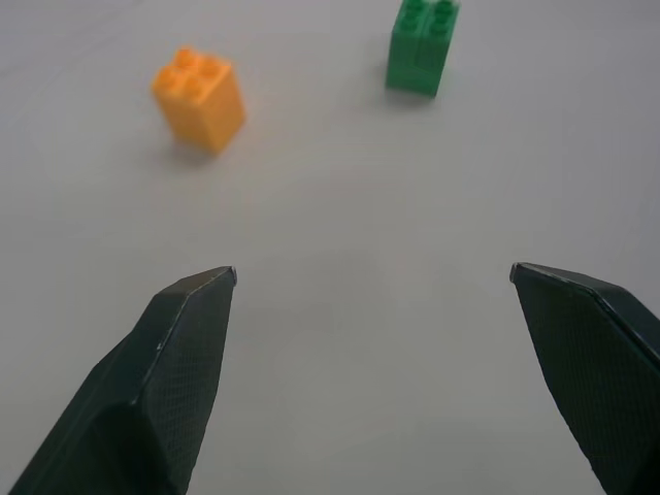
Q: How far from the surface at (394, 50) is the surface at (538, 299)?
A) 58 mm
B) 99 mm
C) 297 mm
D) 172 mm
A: D)
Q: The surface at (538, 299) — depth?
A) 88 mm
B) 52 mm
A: A)
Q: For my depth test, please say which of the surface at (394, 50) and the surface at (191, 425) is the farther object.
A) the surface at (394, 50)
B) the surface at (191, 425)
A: A)
